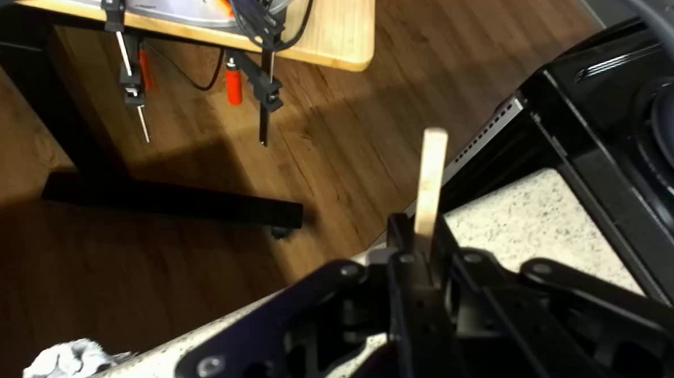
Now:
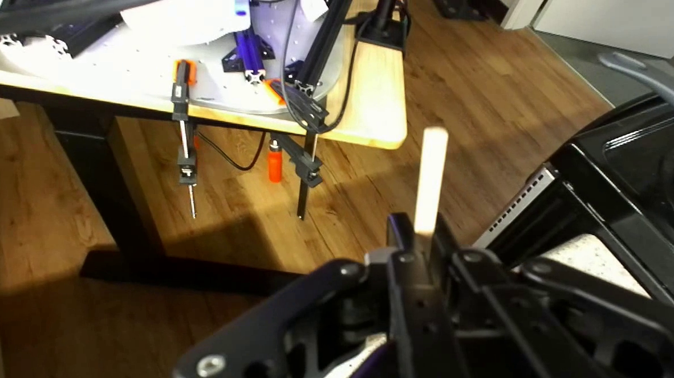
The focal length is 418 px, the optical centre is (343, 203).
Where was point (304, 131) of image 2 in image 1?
[259, 48]
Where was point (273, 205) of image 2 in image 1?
[245, 128]
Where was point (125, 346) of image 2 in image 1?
[96, 268]
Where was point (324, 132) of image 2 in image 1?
[280, 50]
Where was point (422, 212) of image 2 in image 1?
moved
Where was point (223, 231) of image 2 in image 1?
[193, 154]
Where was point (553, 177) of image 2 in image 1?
[521, 107]
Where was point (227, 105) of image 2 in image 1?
[171, 14]
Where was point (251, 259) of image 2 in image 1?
[221, 184]
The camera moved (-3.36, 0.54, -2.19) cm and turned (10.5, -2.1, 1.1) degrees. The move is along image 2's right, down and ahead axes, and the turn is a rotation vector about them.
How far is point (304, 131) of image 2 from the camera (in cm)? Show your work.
Same point in image 1: (259, 48)
Lens distortion: small
With the camera's turn undone = (259, 48) rotated by (-10.5, 2.1, -1.1) degrees = (276, 133)
Shift in x = 276 - 304 = -28 px
Pixels from centre = 276 - 343 = -67 px
Depth = (focal length * move right - pixels from centre * move ahead) / shift = (418 * (-3.36) - (-67) * (-2.19)) / (-28) = (-1404.48 - 146.73) / (-28) = -1551.21 / (-28) = 55.4 cm
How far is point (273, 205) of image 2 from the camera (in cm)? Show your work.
Same point in image 1: (245, 128)
Lens distortion: small
With the camera's turn undone = (245, 128) rotated by (-10.5, 2.1, -1.1) degrees = (262, 207)
Shift in x = 262 - 273 = -11 px
Pixels from centre = 262 - 343 = -81 px
Depth = (focal length * move right - pixels from centre * move ahead) / shift = (418 * (-3.36) - (-81) * (-2.19)) / (-11) = (-1404.48 - 177.39) / (-11) = -1581.87 / (-11) = 143.8 cm
